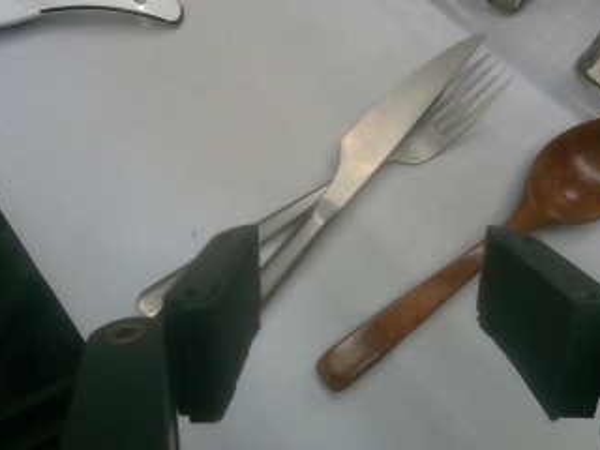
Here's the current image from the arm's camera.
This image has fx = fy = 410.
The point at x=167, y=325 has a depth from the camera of 7.0 centimetres.
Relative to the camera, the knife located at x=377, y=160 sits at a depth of 18.4 centimetres.
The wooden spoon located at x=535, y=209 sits 16.8 centimetres from the camera.
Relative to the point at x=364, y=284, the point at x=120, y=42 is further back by 4.9 centimetres.
